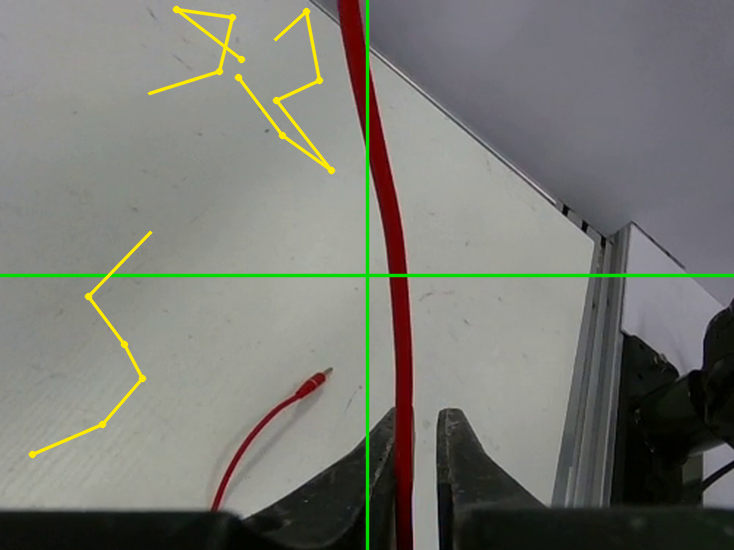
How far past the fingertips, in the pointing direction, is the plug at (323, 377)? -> 11.7 centimeters
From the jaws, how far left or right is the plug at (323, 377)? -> 6.6 centimeters to the left
